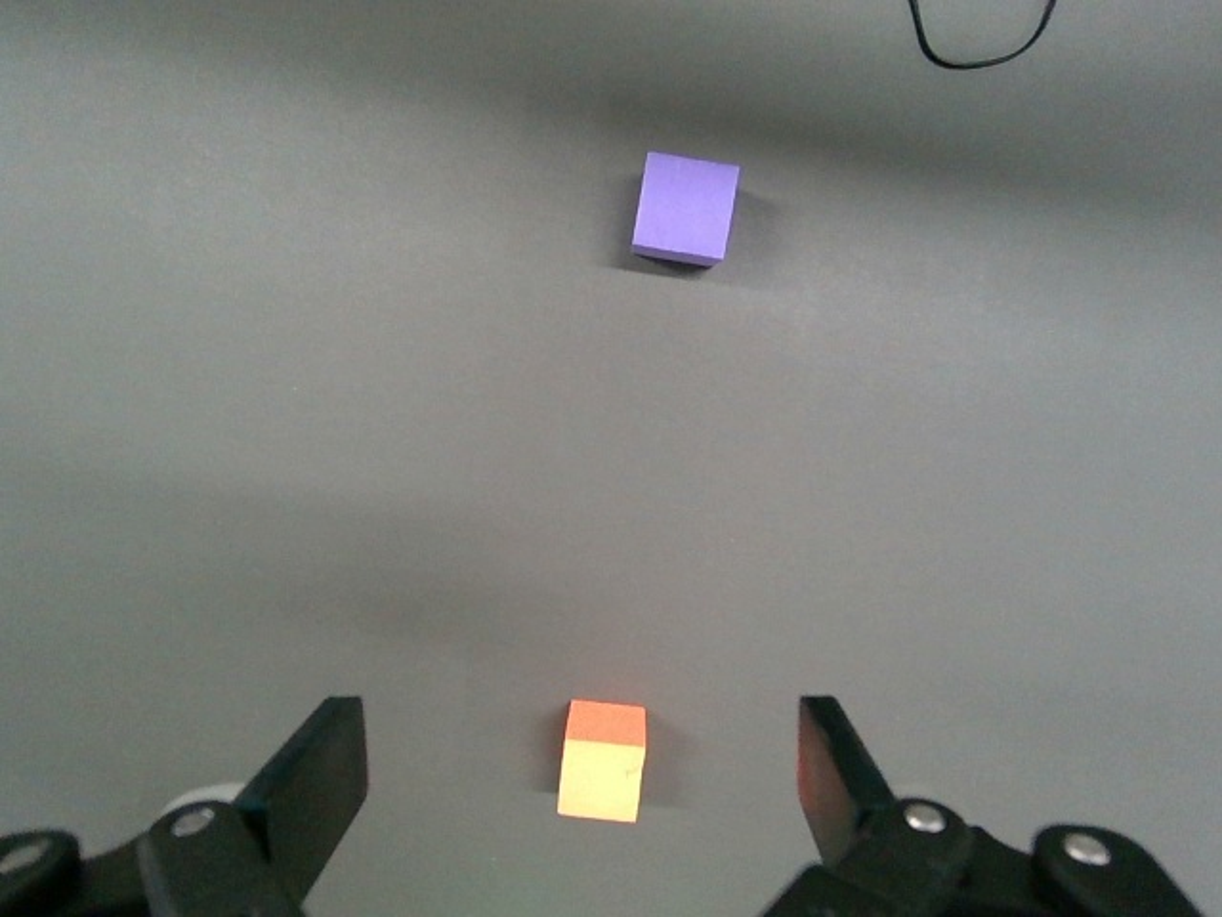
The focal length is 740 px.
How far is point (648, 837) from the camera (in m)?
0.619
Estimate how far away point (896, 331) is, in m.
0.547
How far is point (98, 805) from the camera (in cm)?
62.6
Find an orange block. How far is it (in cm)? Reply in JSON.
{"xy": [604, 734], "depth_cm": 55.5}
